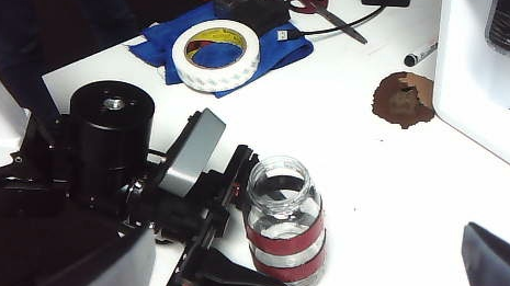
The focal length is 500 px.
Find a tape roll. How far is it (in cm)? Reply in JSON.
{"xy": [200, 78], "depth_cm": 64.8}
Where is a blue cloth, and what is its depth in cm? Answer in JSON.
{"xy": [278, 54], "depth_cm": 69.0}
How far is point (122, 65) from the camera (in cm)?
74.4
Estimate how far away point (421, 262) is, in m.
0.45
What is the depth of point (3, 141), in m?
0.39
